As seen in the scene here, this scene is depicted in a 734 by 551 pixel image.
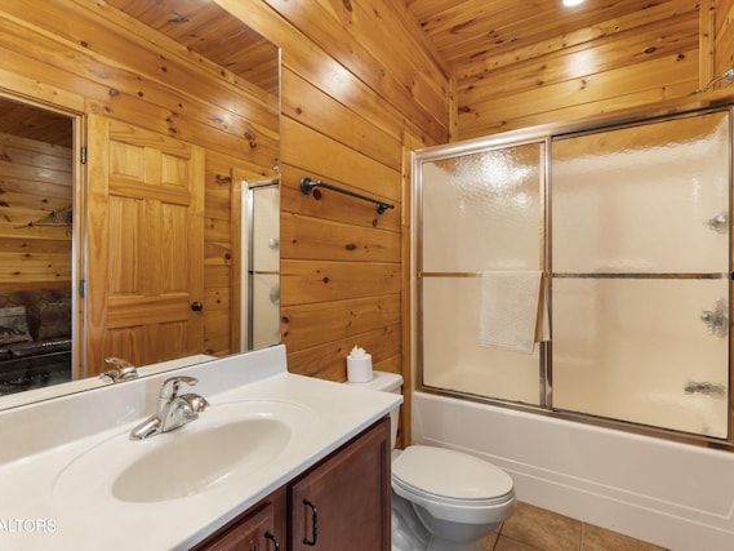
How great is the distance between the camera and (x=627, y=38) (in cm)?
237

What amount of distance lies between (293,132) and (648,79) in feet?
7.22

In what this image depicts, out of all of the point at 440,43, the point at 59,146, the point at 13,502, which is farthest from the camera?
the point at 440,43

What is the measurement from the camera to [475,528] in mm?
1326

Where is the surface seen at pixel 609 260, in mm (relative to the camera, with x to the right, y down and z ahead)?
(1107, -71, 1841)

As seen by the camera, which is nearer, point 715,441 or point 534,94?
point 715,441

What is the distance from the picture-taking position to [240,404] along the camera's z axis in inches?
41.5

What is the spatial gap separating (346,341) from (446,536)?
79 cm

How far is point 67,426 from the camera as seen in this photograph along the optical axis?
786 millimetres

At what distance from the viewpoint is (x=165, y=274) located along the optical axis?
1.00 metres

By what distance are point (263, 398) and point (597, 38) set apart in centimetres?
280

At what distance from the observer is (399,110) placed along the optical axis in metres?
2.11

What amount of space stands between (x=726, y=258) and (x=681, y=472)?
0.88 meters

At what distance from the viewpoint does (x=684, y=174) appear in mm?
1708

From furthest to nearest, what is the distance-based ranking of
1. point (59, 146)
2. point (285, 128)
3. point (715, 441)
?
point (715, 441) > point (285, 128) > point (59, 146)

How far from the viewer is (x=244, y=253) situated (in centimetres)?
124

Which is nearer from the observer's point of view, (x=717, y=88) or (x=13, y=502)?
(x=13, y=502)

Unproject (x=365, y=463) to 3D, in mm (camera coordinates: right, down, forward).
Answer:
(-5, 468, 975)

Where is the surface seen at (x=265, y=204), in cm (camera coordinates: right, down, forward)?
(-34, -24, 130)

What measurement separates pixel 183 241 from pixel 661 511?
6.98 feet

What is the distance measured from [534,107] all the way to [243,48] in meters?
2.10

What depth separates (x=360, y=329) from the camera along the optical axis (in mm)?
1780

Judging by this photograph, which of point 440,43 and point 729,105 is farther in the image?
point 440,43
